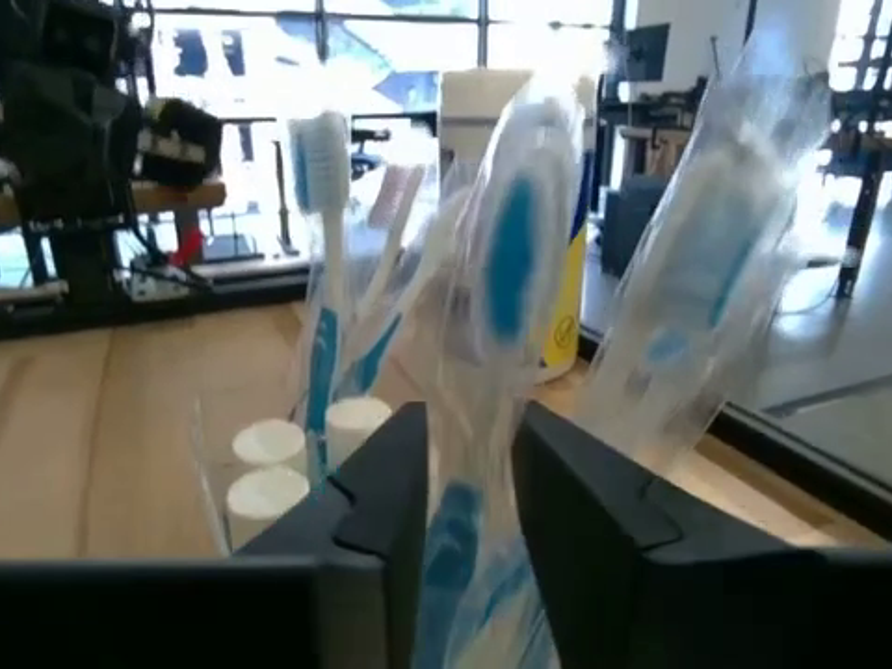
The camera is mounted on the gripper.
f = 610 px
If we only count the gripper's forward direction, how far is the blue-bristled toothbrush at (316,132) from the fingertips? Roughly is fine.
Approximately 0.09 metres.
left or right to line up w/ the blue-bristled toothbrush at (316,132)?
Left, as far as I can tell.
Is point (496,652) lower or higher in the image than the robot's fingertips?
In the image, point (496,652) appears lower than the robot's fingertips.
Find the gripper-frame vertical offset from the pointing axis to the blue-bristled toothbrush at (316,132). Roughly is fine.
Move the gripper 0.05 metres up.
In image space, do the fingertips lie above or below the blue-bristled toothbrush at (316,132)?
In the photo, the fingertips are below the blue-bristled toothbrush at (316,132).
